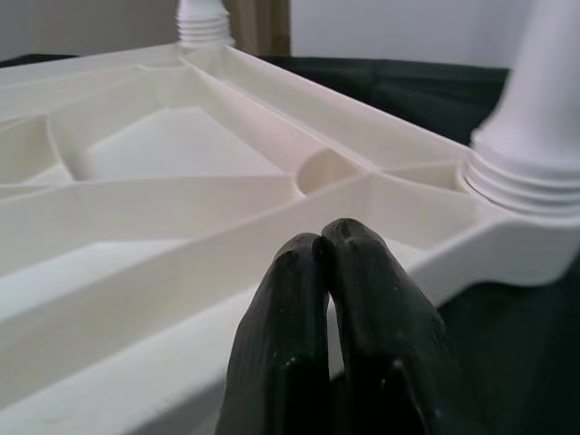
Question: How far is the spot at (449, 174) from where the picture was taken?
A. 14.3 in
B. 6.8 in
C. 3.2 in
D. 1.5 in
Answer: B. 6.8 in

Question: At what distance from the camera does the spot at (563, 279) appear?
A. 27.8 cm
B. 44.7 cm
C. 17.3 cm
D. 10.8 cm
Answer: C. 17.3 cm

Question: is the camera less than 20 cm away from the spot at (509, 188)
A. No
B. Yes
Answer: B. Yes

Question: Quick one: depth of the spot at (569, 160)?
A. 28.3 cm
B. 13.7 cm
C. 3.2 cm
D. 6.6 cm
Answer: B. 13.7 cm

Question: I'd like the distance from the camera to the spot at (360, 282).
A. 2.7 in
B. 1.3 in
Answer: A. 2.7 in

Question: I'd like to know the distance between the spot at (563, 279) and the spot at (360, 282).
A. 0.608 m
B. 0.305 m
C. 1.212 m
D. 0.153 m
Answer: D. 0.153 m

